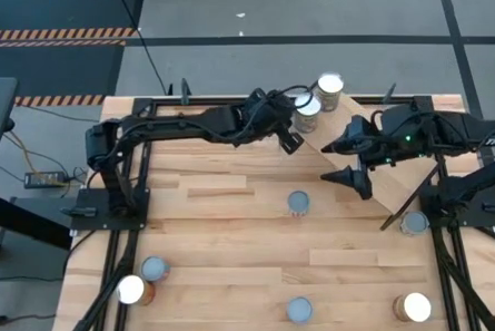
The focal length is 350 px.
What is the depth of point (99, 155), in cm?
68.3
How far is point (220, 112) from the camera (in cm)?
74.6
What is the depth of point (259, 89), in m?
0.885
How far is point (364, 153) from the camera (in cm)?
63.7
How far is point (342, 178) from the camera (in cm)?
69.5
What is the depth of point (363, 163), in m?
0.686
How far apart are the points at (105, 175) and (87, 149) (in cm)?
10.5
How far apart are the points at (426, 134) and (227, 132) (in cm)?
38.2
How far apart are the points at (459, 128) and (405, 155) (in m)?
0.102
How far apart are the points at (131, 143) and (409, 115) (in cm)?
51.3
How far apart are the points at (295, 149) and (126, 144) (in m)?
0.381
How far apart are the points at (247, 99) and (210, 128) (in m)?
0.206
